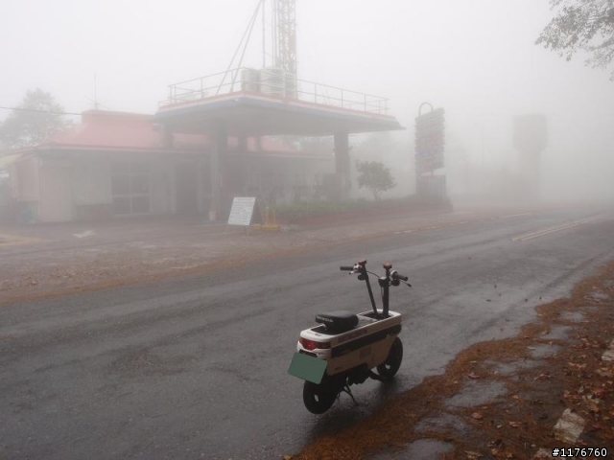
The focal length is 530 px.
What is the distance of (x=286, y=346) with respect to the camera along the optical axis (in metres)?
6.70

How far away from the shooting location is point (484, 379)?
5594 mm

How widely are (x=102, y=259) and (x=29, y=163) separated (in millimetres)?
14446

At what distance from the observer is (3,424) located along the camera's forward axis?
4.55m

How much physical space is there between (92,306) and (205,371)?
13.0ft

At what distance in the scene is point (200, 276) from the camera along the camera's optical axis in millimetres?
11664

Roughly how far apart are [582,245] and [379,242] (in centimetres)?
626

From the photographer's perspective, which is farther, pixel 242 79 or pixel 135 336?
pixel 242 79

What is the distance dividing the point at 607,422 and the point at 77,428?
4513 mm

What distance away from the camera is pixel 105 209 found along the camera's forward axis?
26.7m

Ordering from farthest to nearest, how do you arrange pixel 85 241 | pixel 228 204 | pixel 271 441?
pixel 228 204 > pixel 85 241 > pixel 271 441

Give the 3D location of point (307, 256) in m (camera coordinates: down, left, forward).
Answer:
(0.74, -0.01, 14.73)

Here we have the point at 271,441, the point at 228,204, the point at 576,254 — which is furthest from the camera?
the point at 228,204

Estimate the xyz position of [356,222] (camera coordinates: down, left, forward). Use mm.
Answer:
(-329, -2261, 24047)

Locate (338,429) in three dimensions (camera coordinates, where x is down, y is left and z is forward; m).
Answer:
(1.71, -0.27, 4.49)

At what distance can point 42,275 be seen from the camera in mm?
11789

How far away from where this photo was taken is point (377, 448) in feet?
13.7

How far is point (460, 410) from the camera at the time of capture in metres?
4.84

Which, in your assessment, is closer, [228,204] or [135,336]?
[135,336]

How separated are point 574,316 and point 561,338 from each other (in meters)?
1.36

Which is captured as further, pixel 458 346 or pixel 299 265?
pixel 299 265

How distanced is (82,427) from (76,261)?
10.2 m

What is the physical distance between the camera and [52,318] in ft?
26.4
